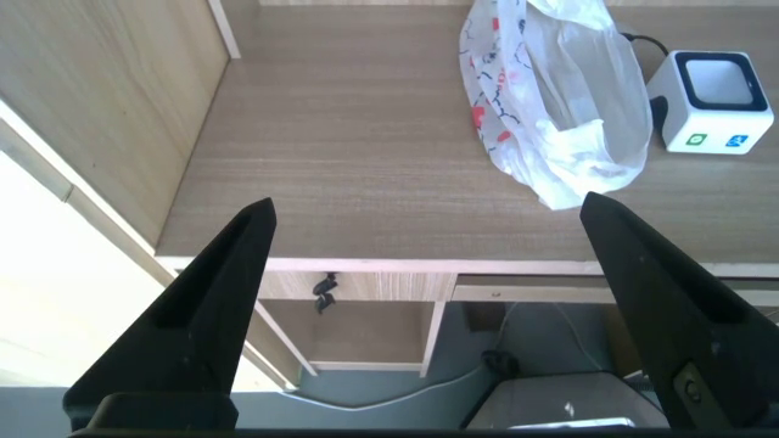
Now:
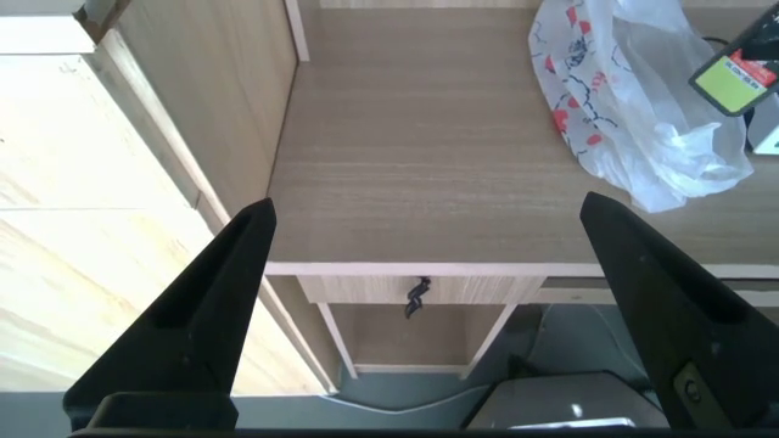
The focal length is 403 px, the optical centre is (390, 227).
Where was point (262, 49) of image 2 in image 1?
[170, 46]
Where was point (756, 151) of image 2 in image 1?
[669, 149]
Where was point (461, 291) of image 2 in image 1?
[378, 287]
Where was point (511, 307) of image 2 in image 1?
[440, 304]
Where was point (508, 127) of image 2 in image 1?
[427, 124]
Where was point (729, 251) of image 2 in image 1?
hidden
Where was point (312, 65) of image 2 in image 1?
[243, 61]
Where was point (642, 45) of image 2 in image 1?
[570, 43]
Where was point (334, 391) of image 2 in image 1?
[292, 388]
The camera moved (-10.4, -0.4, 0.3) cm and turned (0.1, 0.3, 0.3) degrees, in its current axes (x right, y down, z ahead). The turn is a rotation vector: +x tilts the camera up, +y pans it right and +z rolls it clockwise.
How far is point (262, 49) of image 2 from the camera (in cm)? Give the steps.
Match in image 1: (170, 46)
Lens distortion: small
Without the rotation = (170, 46) rotated by (-0.1, -0.3, -0.3) degrees = (166, 47)
Disparity in x = 166 - 262 = -96 px
Pixels from centre = 166 - 390 = -224 px
Depth = (focal length * move right - pixels from centre * move ahead) / disparity = (403 * (-10.4) - (-224) * 0.3) / (-96) = (-4191.2 - (-67.2)) / (-96) = -4124 / (-96) = 43.0 cm
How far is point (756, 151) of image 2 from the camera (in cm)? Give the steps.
Match in image 1: (669, 149)
Lens distortion: small
Without the rotation = (669, 149) rotated by (-0.1, -0.3, -0.3) degrees = (665, 149)
Disparity in x = 665 - 756 = -91 px
Pixels from centre = 665 - 390 = 275 px
Depth = (focal length * move right - pixels from centre * move ahead) / disparity = (403 * (-10.4) - 275 * 0.3) / (-91) = (-4191.2 - 82.5) / (-91) = -4273.7 / (-91) = 47.0 cm
